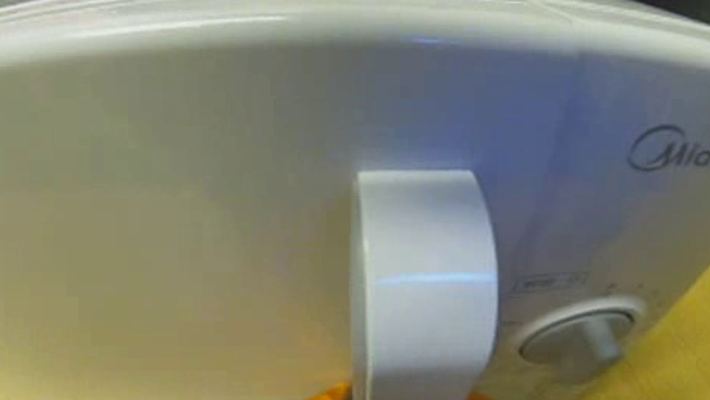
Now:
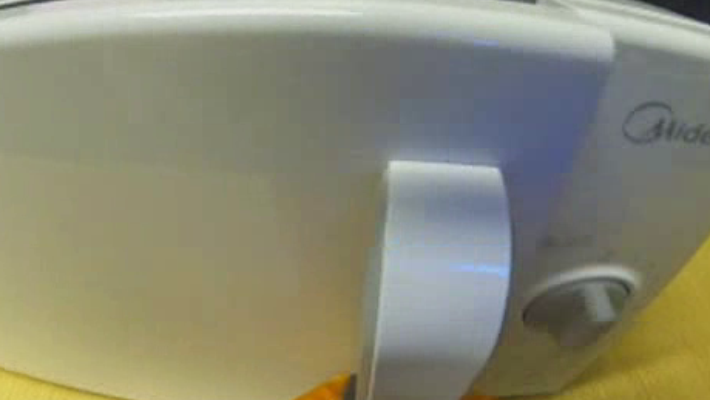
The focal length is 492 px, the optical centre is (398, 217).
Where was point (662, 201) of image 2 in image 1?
[677, 225]
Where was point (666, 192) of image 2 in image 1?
[681, 215]
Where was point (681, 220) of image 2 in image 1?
[695, 242]
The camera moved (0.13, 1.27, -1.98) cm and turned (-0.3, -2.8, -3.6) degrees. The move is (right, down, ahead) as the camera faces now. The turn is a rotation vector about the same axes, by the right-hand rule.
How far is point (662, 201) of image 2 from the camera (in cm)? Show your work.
In image 1: (677, 225)
Lens distortion: too large to triangulate
Estimated depth ~ 13.8 cm
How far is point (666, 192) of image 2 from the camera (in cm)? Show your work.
In image 1: (681, 215)
Lens distortion: too large to triangulate
Estimated depth ~ 13.5 cm
